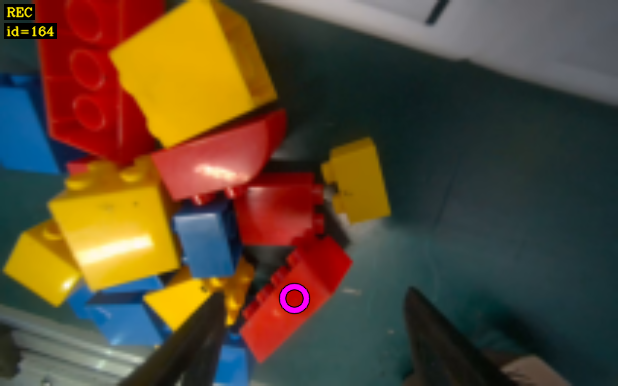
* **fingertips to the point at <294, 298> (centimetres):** 1
